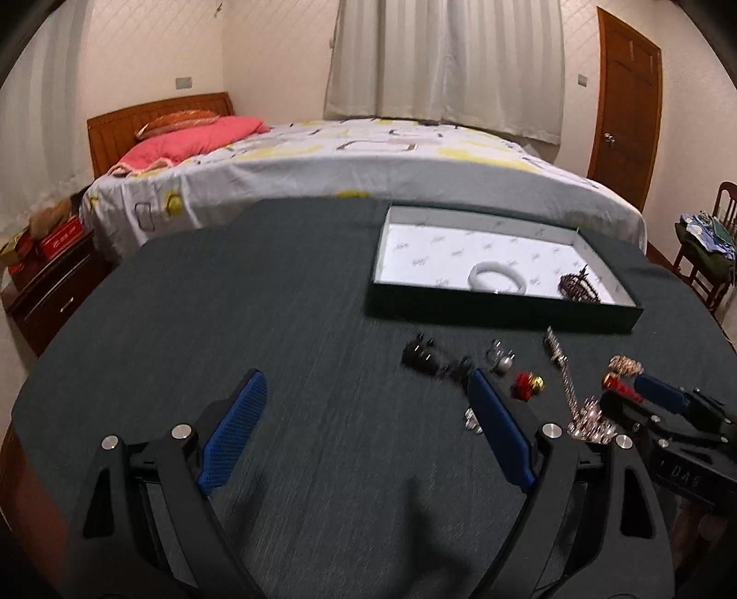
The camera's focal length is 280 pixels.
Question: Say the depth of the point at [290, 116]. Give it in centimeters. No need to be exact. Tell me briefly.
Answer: The depth of the point at [290, 116] is 176 centimeters.

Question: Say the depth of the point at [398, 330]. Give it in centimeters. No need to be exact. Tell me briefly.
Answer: The depth of the point at [398, 330] is 25 centimeters.

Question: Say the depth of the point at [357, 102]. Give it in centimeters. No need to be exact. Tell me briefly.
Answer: The depth of the point at [357, 102] is 161 centimeters.

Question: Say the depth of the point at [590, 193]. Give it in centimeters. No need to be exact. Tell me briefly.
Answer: The depth of the point at [590, 193] is 51 centimeters.

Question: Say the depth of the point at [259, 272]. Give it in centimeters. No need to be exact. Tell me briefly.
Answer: The depth of the point at [259, 272] is 33 centimeters.

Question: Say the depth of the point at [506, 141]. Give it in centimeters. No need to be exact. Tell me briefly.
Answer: The depth of the point at [506, 141] is 139 centimeters.

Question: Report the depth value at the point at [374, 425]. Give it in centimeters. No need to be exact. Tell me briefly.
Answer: From where the picture was taken, the point at [374, 425] is about 18 centimeters away.

